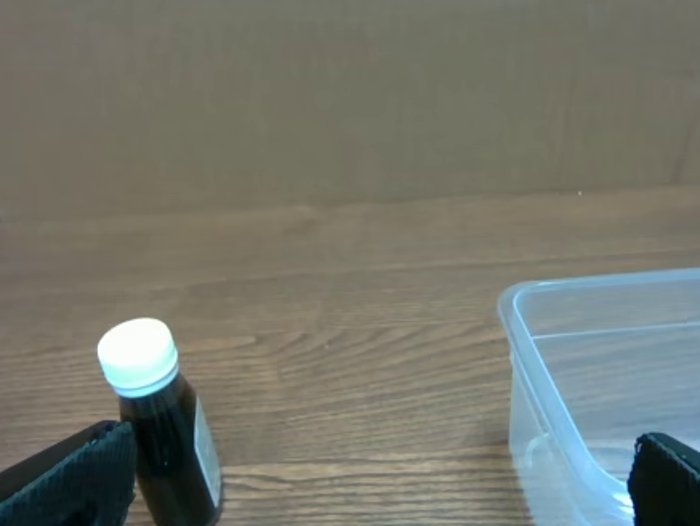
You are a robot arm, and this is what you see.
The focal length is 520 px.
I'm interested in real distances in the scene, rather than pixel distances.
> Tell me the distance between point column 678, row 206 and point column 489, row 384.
373 millimeters.
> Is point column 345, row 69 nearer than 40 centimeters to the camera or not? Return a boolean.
False
